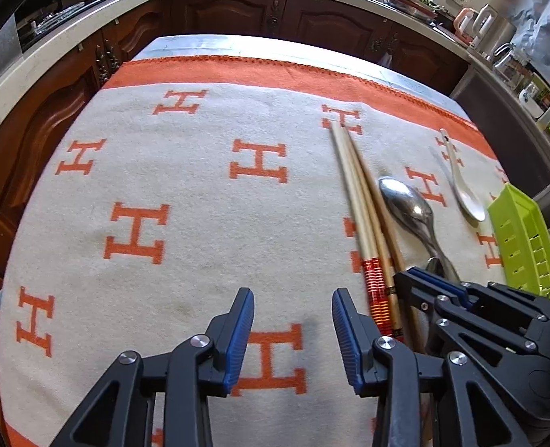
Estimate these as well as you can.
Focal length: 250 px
Q1. Tell me: the spot at pixel column 125, row 346 or the spot at pixel column 121, row 396, which is nearer the camera? Tell me briefly.
A1. The spot at pixel column 121, row 396, it seems.

Q2. Tell me the distance between the camera and the spot at pixel column 261, row 182. Report lengths in mm. Answer in a sentence.
A2. The spot at pixel column 261, row 182 sits about 186 mm away.

Q3. Estimate the true distance between the spot at pixel column 261, row 182 and the spot at pixel column 270, row 391. Report lengths in mm. Tell me briefly.
A3. roughly 144 mm

Q4. Estimate the depth separation of the spot at pixel column 270, row 391 relative to the spot at pixel column 470, row 359. Report lengths in mm. Answer in a sentence.
A4. The gap is 56 mm.

Q5. Who's farther from the camera here, the spot at pixel column 197, row 427 or the spot at pixel column 284, row 51? Tell me briefly.
A5. the spot at pixel column 284, row 51

